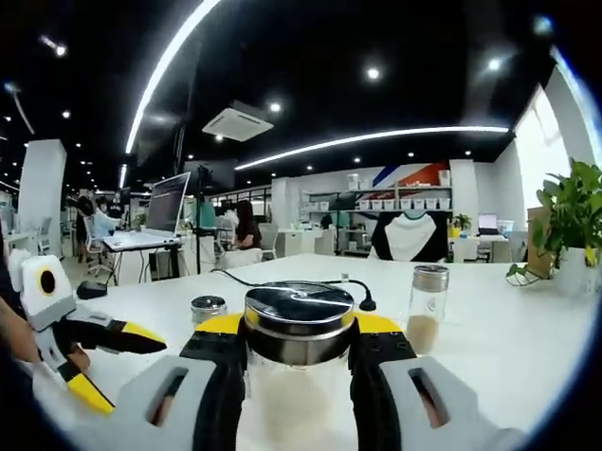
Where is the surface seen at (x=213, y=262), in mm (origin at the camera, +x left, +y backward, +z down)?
(962, -2037, 414)

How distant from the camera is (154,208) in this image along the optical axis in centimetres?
70.6

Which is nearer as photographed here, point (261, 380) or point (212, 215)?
point (261, 380)

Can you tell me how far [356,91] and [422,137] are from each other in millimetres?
2330

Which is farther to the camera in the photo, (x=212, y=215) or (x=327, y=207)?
(x=327, y=207)

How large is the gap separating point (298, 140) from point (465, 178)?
13.558 ft

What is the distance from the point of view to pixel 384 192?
15.826 feet

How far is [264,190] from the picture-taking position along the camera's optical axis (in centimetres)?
582.6

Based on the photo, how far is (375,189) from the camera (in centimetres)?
488.4

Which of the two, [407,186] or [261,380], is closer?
[261,380]

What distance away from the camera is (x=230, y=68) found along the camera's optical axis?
184.6 cm

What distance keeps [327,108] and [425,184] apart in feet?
9.689

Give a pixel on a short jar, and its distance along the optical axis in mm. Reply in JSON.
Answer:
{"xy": [209, 310], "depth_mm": 187}

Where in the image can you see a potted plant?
(565, 235)

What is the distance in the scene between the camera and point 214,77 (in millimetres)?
1941

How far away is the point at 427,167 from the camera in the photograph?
4.200 metres

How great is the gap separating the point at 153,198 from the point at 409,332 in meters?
1.025

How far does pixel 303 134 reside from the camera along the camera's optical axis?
395.3cm

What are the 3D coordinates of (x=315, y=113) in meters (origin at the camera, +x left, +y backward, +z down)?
(-0.255, -3.133, -1.984)

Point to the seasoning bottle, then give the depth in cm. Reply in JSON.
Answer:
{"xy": [300, 377], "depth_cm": 7.7}
